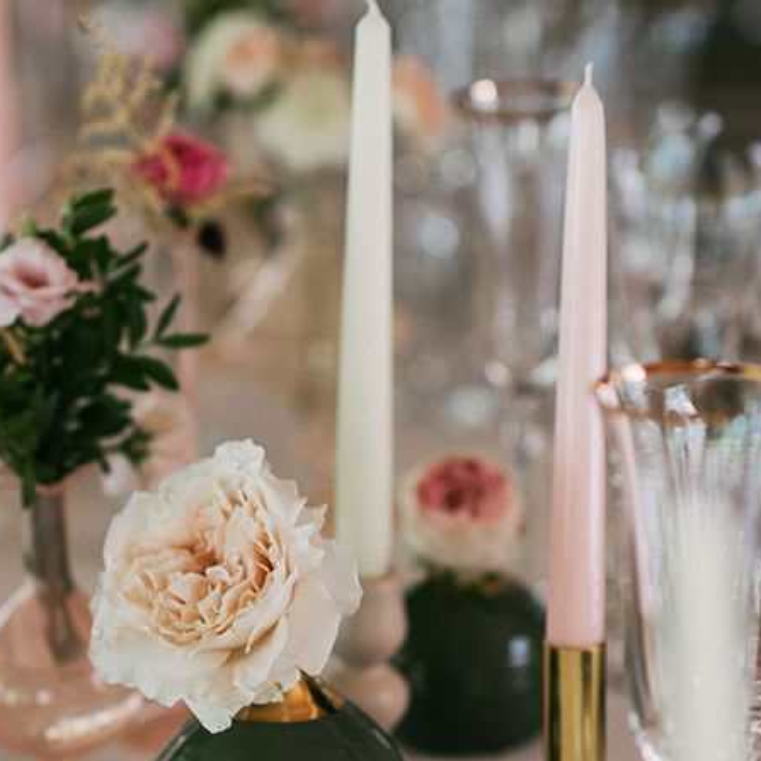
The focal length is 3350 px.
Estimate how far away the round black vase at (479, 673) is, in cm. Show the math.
Edges: (470, 575), (470, 758)
Physical size ≈ 8.5 cm
Size in pixels = 758 − 575 = 183 px
Distance = focal length × physical size ÷ size in pixels = 3350 × 8.5 ÷ 183 = 155.6 cm
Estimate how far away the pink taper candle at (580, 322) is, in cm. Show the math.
Edges: (587, 69), (587, 647)
Physical size ≈ 23.4 cm
Size in pixels = 647 − 69 = 578 px
Distance = focal length × physical size ÷ size in pixels = 3350 × 23.4 ÷ 578 = 135.6 cm
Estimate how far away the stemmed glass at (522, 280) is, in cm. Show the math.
Edges: (525, 77), (525, 483)
Physical size ≈ 21.0 cm
Size in pixels = 483 − 77 = 406 px
Distance = focal length × physical size ÷ size in pixels = 3350 × 21.0 ÷ 406 = 173.3 cm
